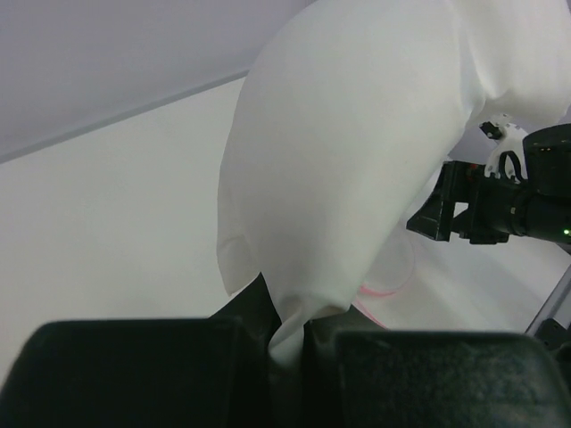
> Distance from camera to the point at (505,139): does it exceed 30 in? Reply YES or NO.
NO
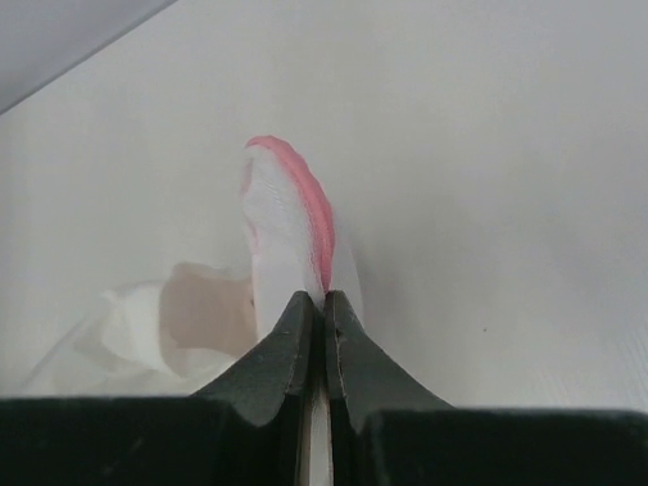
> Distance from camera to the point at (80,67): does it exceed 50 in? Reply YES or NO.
NO
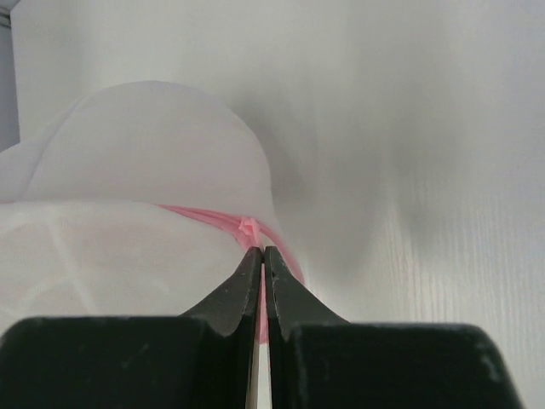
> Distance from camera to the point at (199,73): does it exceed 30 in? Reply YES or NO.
NO
